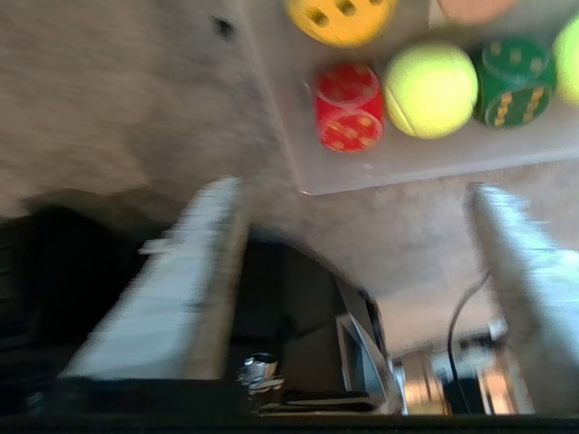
camera range to point [5, 379] - 328 millimetres
point [274, 62] distance from lens - 274 millimetres
point [130, 136] depth estimate - 353 millimetres
